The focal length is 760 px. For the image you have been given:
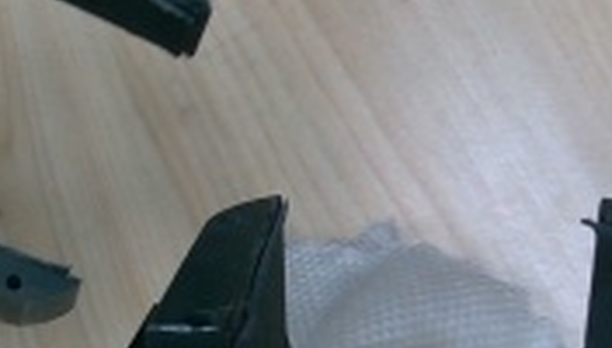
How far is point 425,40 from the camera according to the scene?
27.4 cm

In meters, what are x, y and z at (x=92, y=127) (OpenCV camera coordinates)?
(-0.082, -0.018, 0.302)

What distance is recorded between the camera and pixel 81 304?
0.880 ft

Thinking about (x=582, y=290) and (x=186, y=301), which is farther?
(x=582, y=290)

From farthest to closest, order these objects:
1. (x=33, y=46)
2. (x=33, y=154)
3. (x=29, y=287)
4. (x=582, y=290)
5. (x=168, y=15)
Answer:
(x=33, y=46) > (x=33, y=154) > (x=582, y=290) > (x=168, y=15) > (x=29, y=287)

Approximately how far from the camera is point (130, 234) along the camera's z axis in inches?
10.82

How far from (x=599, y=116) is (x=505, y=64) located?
3.8 centimetres

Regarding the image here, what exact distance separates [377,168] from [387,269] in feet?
0.139

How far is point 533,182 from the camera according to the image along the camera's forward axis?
0.237 m

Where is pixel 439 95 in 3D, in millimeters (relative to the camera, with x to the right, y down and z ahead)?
(47, -27, 262)

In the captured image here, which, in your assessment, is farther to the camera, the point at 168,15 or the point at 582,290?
the point at 582,290

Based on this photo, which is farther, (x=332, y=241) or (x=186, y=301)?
(x=332, y=241)

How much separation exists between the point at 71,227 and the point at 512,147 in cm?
16.1

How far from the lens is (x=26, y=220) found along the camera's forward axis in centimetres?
29.2

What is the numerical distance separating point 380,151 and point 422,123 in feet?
0.057

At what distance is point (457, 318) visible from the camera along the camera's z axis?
212 mm

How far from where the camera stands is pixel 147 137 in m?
0.292

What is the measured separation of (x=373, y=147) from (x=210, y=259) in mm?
181

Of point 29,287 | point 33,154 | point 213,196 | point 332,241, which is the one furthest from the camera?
point 33,154

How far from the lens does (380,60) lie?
27.6cm

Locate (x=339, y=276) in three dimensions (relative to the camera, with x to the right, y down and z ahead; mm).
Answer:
(11, 32, 234)

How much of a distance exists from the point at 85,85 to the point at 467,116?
0.155m

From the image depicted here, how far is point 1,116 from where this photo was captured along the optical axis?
0.319m
